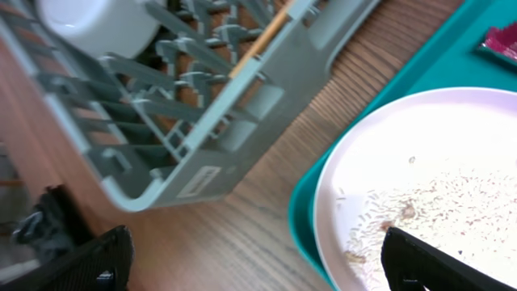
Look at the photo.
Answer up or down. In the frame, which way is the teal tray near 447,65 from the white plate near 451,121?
up

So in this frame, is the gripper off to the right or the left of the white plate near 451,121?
left

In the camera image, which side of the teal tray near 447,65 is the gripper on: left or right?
left

